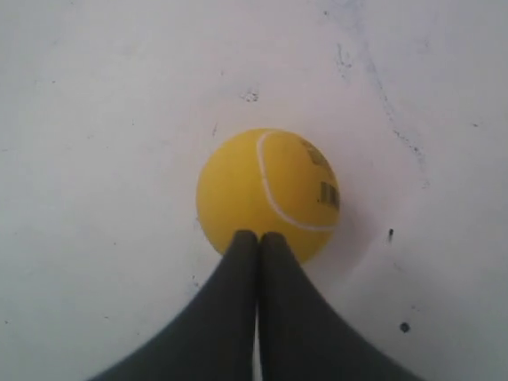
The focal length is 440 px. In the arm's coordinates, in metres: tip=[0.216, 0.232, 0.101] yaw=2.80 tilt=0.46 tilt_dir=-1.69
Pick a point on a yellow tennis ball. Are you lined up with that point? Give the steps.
Yellow tennis ball: pixel (266, 181)
Spot straight below the gripper: (274, 233)
Offset right in the picture ≈ 0.000 m
Offset up in the picture ≈ 0.023 m
Picture right, in the arm's axes = (cos(yaw), sin(yaw)) = (cos(2.80), sin(2.80)) = (-0.942, 0.335)
Picture up, in the arm's axes = (-sin(yaw), cos(yaw)) = (-0.335, -0.942)
Move = offset right * picture right + offset up * picture up = 0.000 * (-0.942, 0.335) + 0.023 * (-0.335, -0.942) = (-0.008, -0.022) m
New position = tip + move = (0.216, 0.232) + (-0.008, -0.022) = (0.208, 0.210) m
Length of the move = sqrt((-0.008)^2 + (-0.022)^2) = 0.023 m
Lined up (within 0.02 m)? 0.023 >= 0.02, so no
